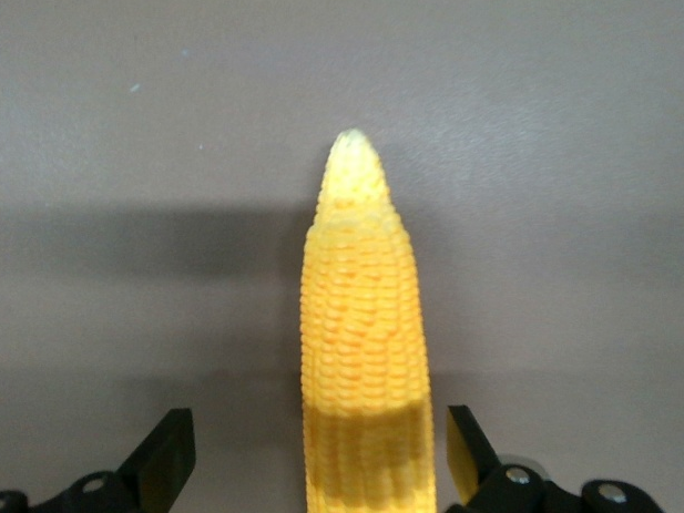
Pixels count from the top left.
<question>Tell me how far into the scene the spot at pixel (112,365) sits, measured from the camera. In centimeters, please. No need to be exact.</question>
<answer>About 18 cm.</answer>
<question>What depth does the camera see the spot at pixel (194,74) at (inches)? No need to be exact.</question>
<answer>About 7 in.</answer>
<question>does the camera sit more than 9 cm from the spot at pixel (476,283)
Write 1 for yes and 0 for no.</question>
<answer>1</answer>
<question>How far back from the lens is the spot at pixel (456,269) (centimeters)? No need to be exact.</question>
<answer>About 17 cm.</answer>
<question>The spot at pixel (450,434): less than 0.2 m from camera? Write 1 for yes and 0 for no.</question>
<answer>1</answer>
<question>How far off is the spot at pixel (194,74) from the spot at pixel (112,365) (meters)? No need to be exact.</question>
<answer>About 0.12 m.</answer>
